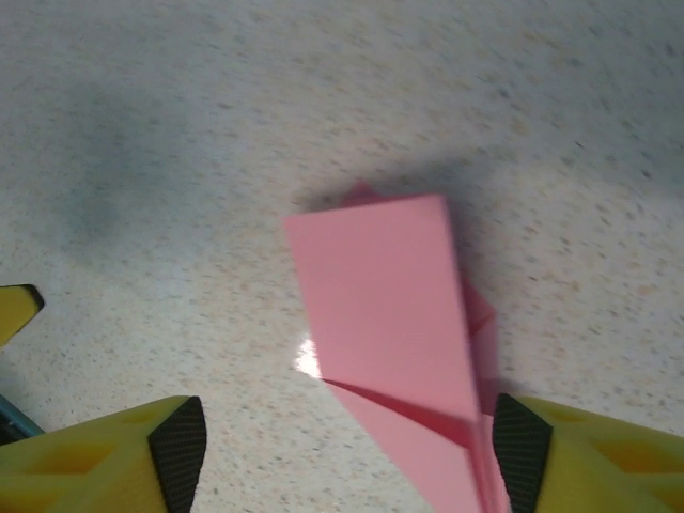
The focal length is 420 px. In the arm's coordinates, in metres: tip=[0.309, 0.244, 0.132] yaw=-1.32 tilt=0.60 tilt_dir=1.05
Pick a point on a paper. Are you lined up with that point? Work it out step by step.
Paper: pixel (404, 333)
Going straight down, the gripper lands at: (447, 330)
Offset right in the image ≈ -0.021 m
Offset up in the image ≈ -0.005 m
Image right, in the arm's axes = (cos(yaw), sin(yaw)) = (cos(-1.32), sin(-1.32)) = (0.248, -0.969)
Image up, in the arm's axes = (-sin(yaw), cos(yaw)) = (0.969, 0.248)
Move = offset right × image right + offset up × image up = -0.021 × (0.248, -0.969) + (-0.005) × (0.969, 0.248) = (-0.010, 0.019) m
New position = tip + move = (0.309, 0.244) + (-0.010, 0.019) = (0.299, 0.263) m
Length of the move = √((-0.010)² + 0.019²) = 0.021 m
Lined up (within 0.02 m)? 0.021 ≥ 0.02, so no
